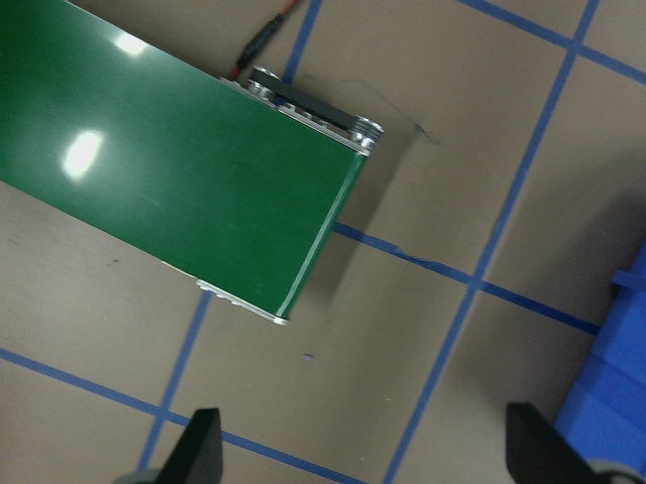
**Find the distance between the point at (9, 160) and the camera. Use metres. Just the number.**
0.370

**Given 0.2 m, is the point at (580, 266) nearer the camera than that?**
No.

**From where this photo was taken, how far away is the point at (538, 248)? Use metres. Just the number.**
0.457

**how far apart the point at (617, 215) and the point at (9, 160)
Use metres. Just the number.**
0.544

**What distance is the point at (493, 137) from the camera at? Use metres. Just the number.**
0.443

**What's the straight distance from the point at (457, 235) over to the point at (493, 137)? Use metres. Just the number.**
0.099

